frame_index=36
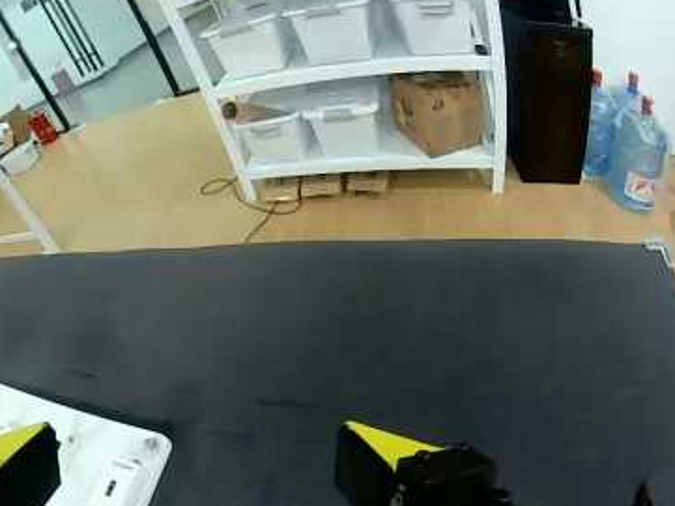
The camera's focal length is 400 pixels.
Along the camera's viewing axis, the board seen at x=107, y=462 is 25 cm out.
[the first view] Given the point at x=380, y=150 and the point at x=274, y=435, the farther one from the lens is the point at x=380, y=150.
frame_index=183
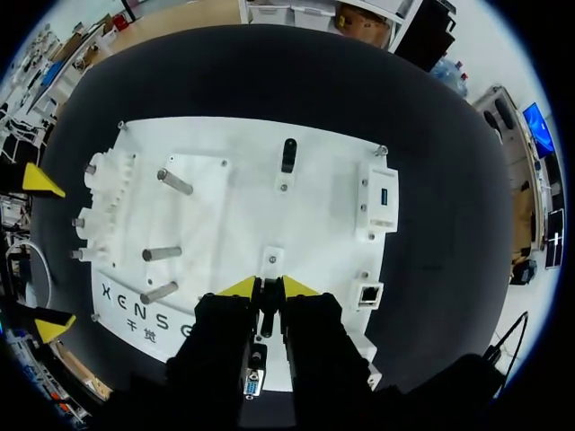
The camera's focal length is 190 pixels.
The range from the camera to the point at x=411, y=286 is 14 cm.
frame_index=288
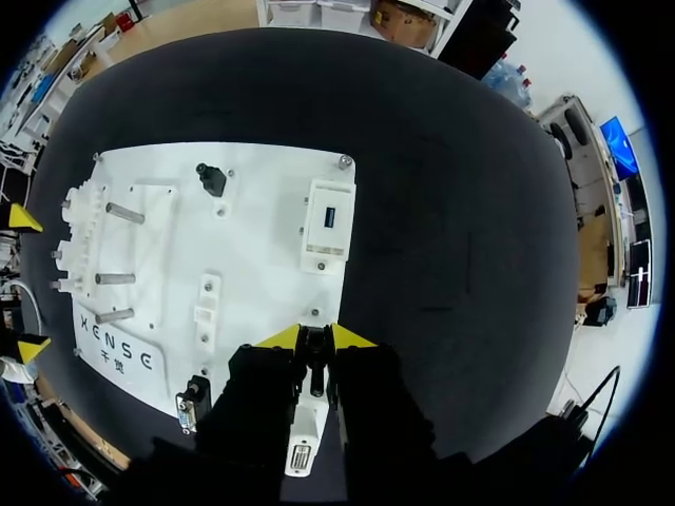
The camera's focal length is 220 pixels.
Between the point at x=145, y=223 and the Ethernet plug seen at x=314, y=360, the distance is 16 cm.
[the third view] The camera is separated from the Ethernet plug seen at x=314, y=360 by 9 cm.
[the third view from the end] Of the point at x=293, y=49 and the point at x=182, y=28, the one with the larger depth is the point at x=293, y=49.
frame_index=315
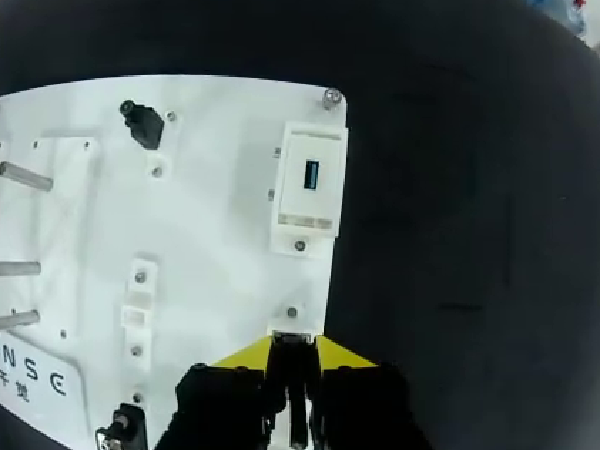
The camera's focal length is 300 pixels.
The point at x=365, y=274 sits 15 cm from the camera.
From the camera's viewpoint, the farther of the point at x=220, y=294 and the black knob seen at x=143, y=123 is the point at x=220, y=294.
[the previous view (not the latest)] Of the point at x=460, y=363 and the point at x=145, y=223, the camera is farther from the point at x=460, y=363.
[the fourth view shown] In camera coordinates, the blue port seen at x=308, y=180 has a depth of 12 cm.
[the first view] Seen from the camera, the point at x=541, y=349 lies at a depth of 28 cm.
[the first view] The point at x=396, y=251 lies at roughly 38 cm from the camera.
